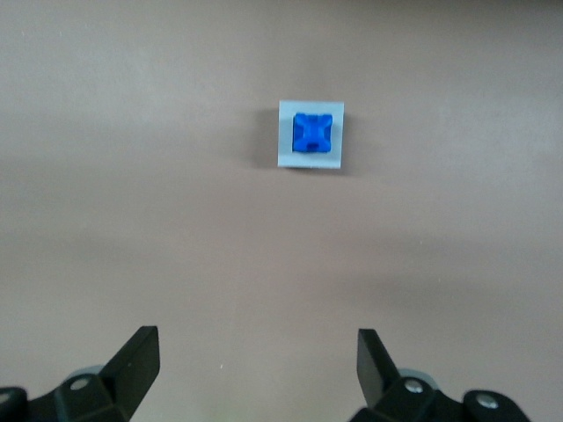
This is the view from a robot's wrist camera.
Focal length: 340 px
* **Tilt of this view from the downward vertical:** 10°
